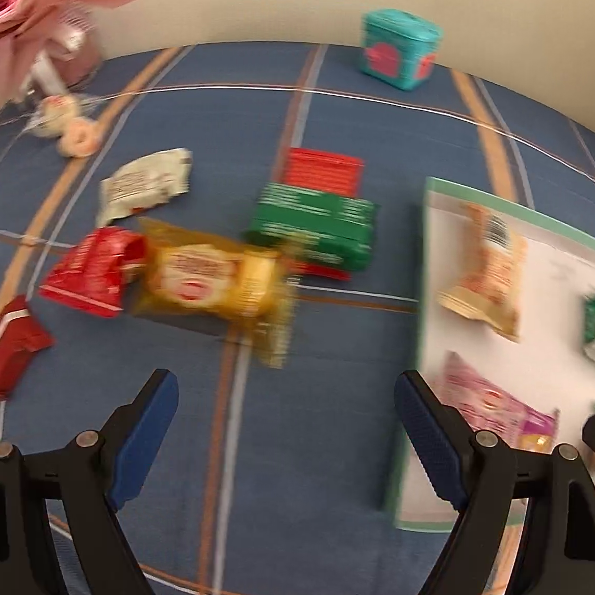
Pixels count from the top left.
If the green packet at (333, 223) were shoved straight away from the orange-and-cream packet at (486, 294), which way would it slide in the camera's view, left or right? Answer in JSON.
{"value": "left"}
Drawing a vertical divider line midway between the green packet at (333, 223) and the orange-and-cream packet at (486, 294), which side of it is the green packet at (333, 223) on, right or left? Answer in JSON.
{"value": "left"}
